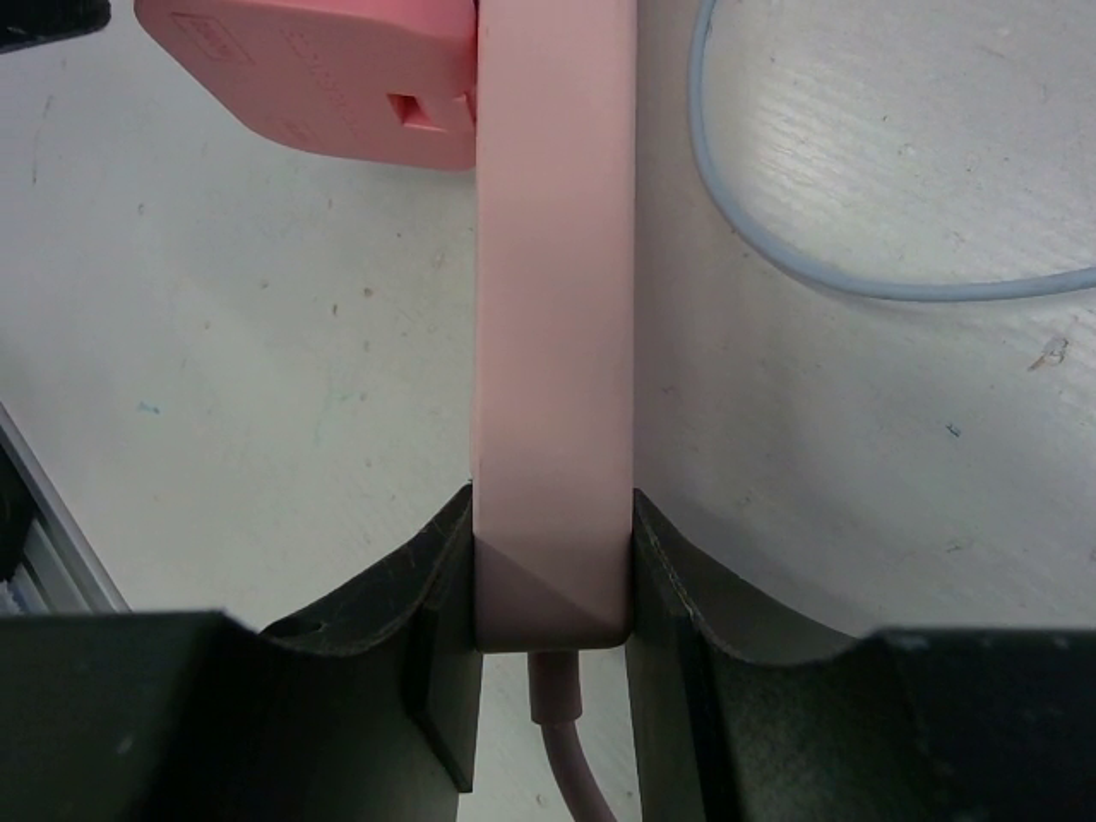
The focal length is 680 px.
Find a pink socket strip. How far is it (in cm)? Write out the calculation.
Position in the image: (557, 59)
Opposite edges: (477, 324), (631, 326)
Apparent size = √((631 − 477)² + (326 − 324)²) = 154 px
Actual size ≈ 2.6 cm
Depth = focal length × actual size / apparent size = 680 × 2.6 / 154 = 11.5 cm
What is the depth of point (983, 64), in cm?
12.1
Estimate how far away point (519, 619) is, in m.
0.11
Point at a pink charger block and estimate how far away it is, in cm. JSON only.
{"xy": [339, 77], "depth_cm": 12.5}
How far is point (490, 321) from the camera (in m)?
0.11
